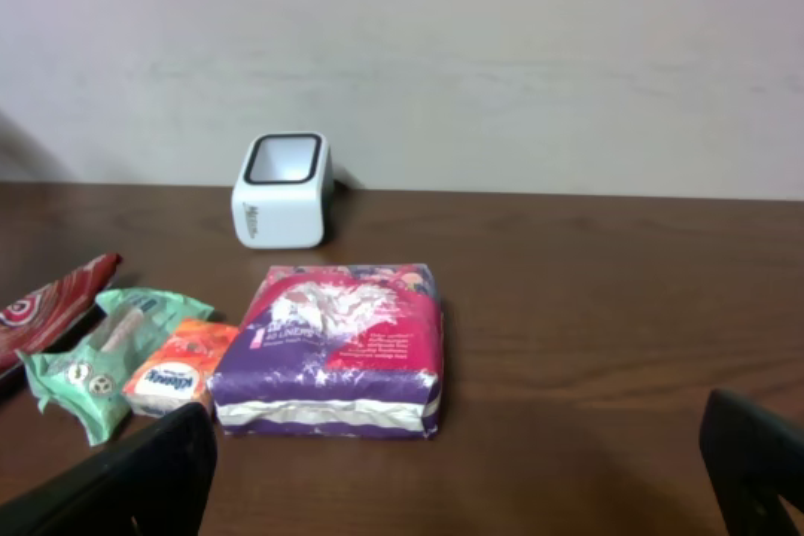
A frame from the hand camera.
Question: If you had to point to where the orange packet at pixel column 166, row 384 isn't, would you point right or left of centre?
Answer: right

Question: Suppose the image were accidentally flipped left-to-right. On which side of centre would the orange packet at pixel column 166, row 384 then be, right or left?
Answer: right

